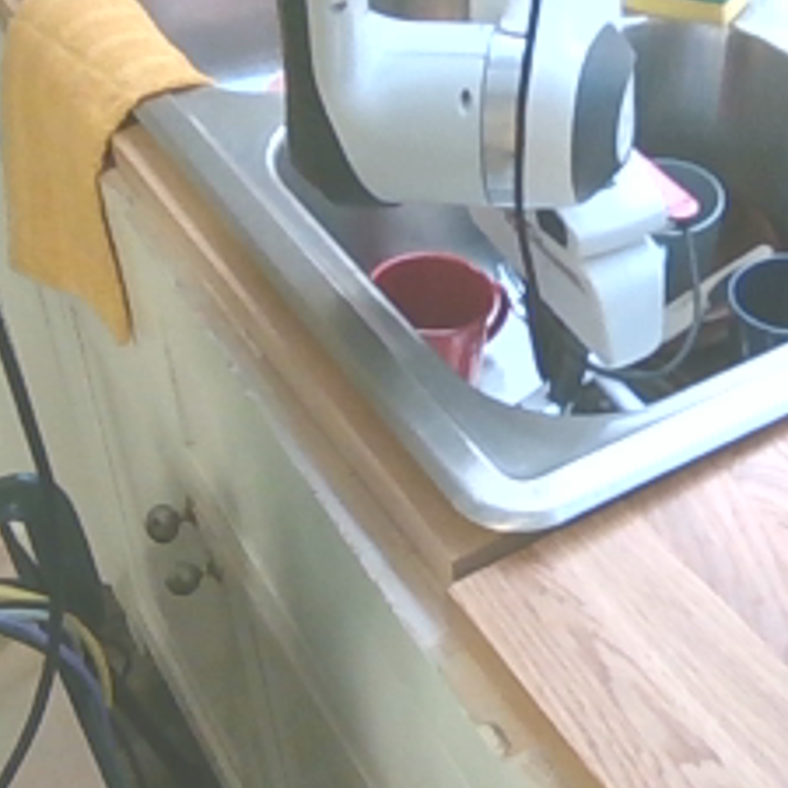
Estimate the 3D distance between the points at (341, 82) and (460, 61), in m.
0.065
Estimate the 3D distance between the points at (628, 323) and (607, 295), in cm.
2.5
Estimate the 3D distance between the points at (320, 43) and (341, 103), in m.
0.033
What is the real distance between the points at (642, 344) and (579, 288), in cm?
5.0
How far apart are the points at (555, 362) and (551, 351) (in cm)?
0.7
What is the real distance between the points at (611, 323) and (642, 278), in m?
0.032
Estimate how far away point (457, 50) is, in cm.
69.5
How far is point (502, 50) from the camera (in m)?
0.691
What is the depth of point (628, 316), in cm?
80.4
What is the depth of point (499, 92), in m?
0.679
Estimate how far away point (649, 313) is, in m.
0.810
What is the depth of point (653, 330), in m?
0.819
